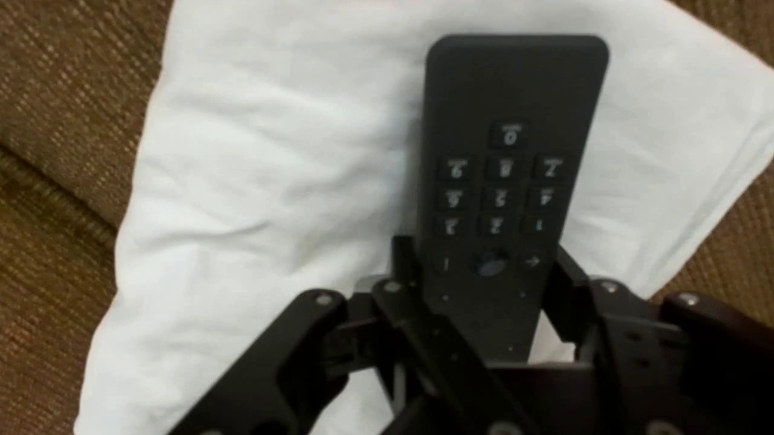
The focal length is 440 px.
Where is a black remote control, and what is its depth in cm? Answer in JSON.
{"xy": [511, 85], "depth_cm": 11.6}
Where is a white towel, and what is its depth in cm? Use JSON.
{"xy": [273, 204], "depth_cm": 14.7}
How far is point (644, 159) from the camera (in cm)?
15.1
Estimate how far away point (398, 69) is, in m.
0.134
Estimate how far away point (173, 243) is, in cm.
15.6
